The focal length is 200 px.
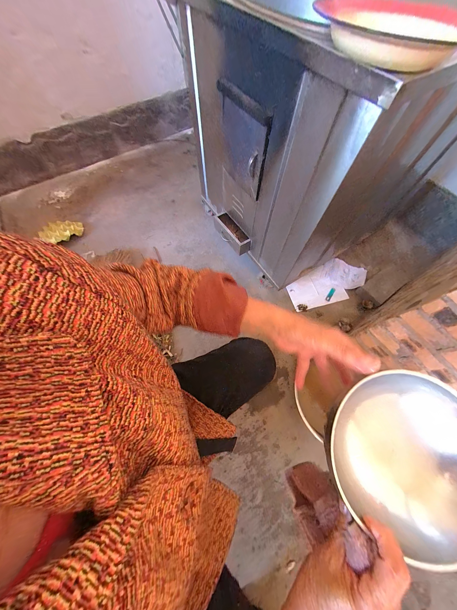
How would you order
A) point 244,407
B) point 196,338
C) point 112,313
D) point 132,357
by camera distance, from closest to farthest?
point 112,313 → point 132,357 → point 244,407 → point 196,338

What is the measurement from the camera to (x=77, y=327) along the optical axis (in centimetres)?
16.0

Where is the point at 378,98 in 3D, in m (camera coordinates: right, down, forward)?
(0.214, -0.293, 0.280)

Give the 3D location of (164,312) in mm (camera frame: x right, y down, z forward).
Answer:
(-97, 12, 299)

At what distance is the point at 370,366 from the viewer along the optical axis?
0.194 meters

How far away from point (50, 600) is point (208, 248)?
1.051 meters

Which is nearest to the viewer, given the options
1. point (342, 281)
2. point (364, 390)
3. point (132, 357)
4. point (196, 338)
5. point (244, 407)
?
point (132, 357)

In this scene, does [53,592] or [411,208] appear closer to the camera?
[53,592]

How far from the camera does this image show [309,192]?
485 millimetres

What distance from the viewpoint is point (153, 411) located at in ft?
0.628

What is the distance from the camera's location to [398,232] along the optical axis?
1090 millimetres

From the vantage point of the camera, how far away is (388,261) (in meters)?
1.096

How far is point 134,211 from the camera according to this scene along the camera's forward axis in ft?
3.956

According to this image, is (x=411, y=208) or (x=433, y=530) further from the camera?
(x=411, y=208)

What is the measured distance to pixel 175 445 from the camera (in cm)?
21.1

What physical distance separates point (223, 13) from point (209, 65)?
220 mm

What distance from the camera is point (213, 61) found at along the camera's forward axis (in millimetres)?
575

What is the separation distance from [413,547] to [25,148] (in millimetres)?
1853

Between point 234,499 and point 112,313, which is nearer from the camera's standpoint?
point 112,313

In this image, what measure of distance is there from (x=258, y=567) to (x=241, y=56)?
4.388 feet

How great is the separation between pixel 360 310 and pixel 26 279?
3.509 ft

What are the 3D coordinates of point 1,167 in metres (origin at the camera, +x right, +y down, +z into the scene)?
(-1.198, -0.725, 1.036)

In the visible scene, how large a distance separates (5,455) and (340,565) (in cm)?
29.9
